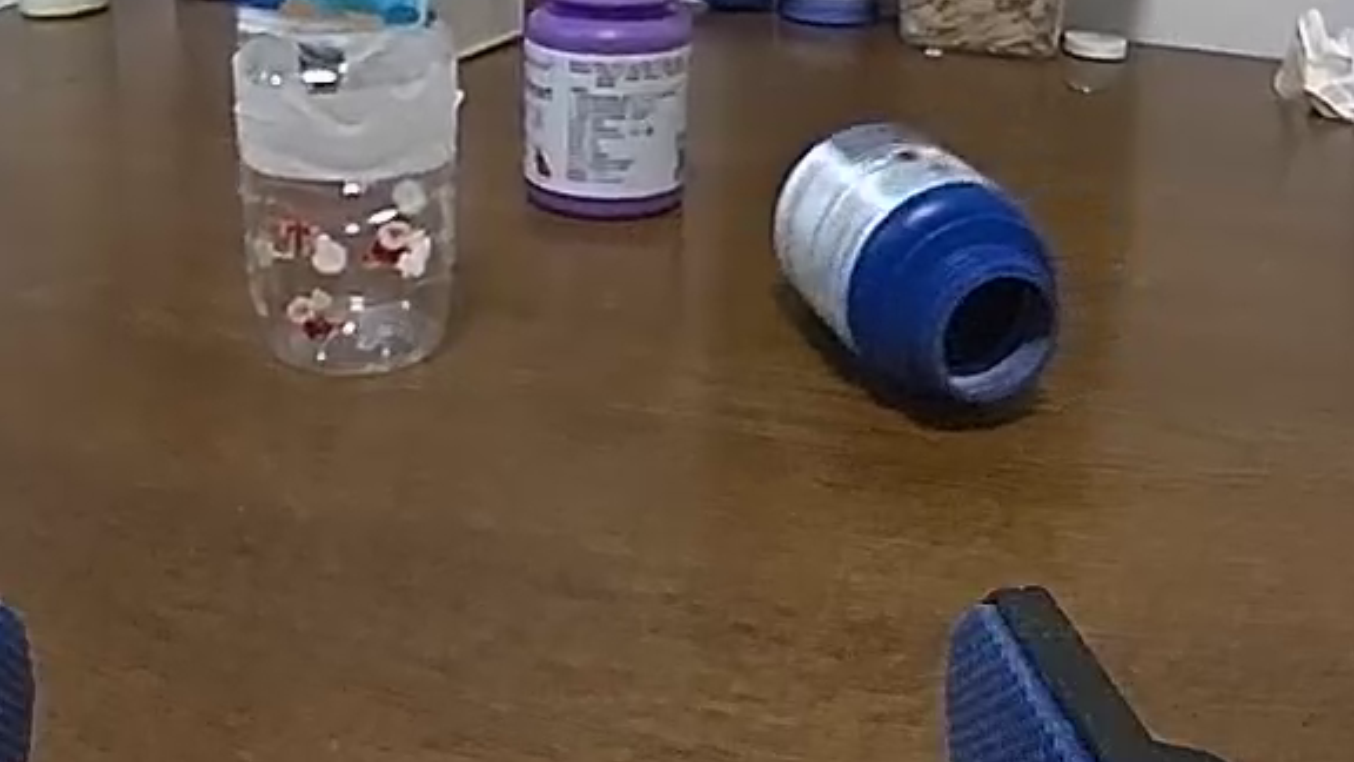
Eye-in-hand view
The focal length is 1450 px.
Q: Suppose the blue bottle-shaped cup @ [920, 269] leans over sideways onto the purple pill bottle @ [602, 74]. Which side of the blue bottle-shaped cup @ [920, 269] should be propped, right or left, camera's view? Return JSON.
A: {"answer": "left"}
Q: After a quarter turn clockwise of the image, which of the blue bottle-shaped cup @ [920, 269] or the wooden worktop @ [515, 685] lies closer to the right edge? Return JSON.
A: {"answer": "the blue bottle-shaped cup"}
Q: If the robot grabbed at the view's centre and missed the blue bottle-shaped cup @ [920, 269], which way should the next attempt move, left or right? Return JSON.
A: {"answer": "right"}
